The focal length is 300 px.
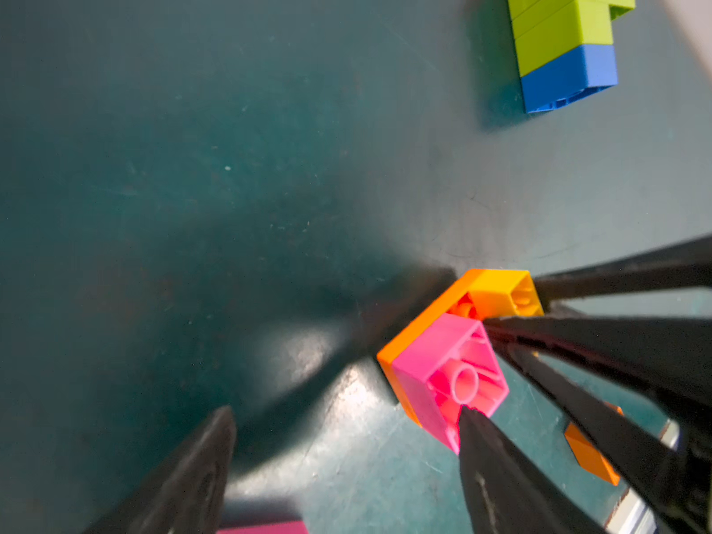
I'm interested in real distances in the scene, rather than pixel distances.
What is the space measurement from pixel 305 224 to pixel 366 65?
65 millimetres

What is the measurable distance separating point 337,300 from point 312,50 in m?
0.086

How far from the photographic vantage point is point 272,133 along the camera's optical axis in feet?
0.328

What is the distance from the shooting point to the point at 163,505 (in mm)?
61

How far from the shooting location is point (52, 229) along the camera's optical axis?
0.074m

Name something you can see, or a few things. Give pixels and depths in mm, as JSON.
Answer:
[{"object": "magenta brick", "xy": [449, 369], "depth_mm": 106}]

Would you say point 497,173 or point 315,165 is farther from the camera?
point 497,173

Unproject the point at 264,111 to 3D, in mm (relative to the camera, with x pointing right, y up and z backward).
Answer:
(-31, 49, -99)

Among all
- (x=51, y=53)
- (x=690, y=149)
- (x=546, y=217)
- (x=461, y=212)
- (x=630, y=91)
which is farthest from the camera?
(x=690, y=149)

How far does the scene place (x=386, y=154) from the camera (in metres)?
0.122

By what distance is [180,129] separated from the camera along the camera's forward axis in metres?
0.087

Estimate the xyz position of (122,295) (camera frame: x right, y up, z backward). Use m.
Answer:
(-0.065, -0.007, -0.082)

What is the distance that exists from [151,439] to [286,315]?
1.97 inches

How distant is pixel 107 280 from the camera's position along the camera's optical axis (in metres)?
0.080

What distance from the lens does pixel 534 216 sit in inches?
6.71

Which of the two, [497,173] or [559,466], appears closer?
[497,173]

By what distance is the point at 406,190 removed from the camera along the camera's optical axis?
0.128m

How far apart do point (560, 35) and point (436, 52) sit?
0.201ft
